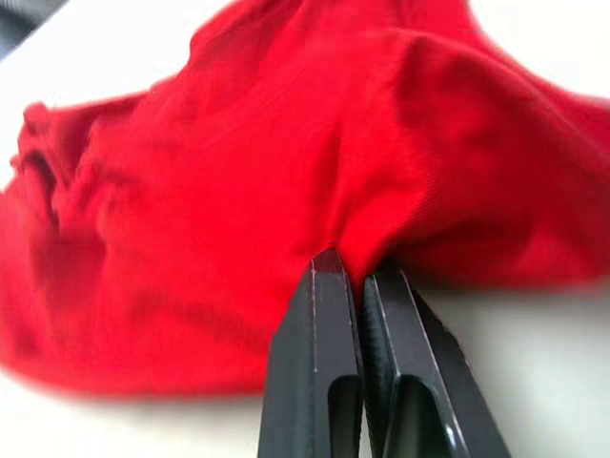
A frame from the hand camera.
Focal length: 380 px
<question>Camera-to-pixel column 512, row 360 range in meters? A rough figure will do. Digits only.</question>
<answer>0.08</answer>
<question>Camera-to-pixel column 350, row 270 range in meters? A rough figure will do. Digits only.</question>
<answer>0.08</answer>
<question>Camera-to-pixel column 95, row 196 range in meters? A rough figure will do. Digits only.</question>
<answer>0.18</answer>
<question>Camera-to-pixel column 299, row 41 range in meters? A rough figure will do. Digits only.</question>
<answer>0.16</answer>
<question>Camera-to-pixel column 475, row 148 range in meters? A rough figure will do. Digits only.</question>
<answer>0.08</answer>
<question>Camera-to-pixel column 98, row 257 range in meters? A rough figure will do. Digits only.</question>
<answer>0.16</answer>
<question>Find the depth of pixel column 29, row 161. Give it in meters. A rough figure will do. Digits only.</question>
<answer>0.21</answer>
